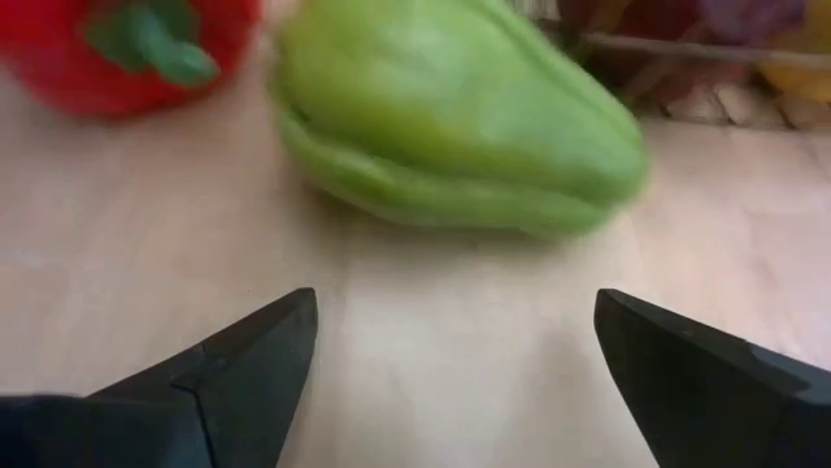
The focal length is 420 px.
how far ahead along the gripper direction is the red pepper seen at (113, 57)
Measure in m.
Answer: 0.020 metres
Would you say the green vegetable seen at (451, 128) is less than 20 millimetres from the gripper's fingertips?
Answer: no
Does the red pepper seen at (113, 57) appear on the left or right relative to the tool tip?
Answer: left
